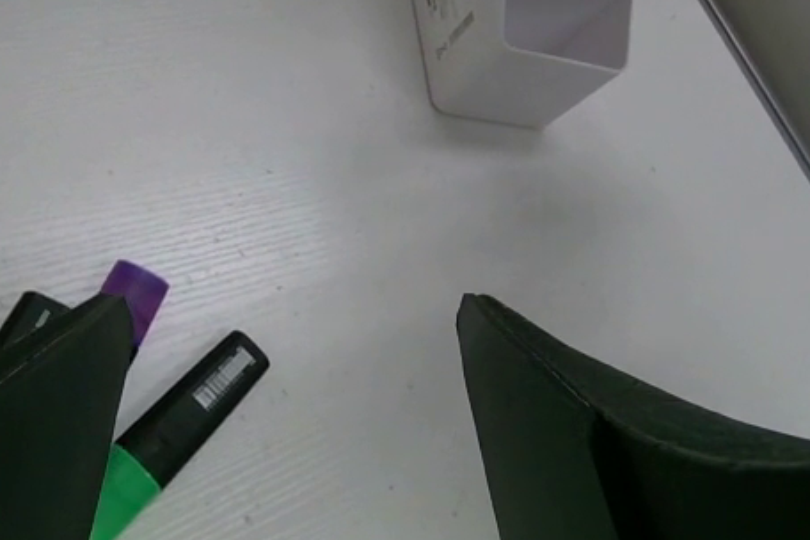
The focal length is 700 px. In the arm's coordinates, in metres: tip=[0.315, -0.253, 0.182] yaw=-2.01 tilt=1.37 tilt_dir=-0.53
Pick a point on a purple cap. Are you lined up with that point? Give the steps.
Purple cap: pixel (150, 288)
Going straight down, the gripper lands at: (154, 435)
Offset right in the picture: about -0.009 m
Offset up in the picture: about 0.061 m
Picture right, in the arm's axes = (cos(yaw), sin(yaw)) = (cos(-2.01), sin(-2.01)) = (-0.425, -0.905)
Picture up, in the arm's axes = (-sin(yaw), cos(yaw)) = (0.905, -0.425)
Move = offset right * picture right + offset up * picture up = -0.009 * (-0.425, -0.905) + 0.061 * (0.905, -0.425) = (0.059, -0.018) m
Goal = tip + move = (0.315, -0.253) + (0.059, -0.018) = (0.374, -0.271) m
Length of the move = sqrt(0.059^2 + (-0.018)^2) = 0.062 m
Lined up (within 0.02 m)? 0.062 >= 0.02, so no
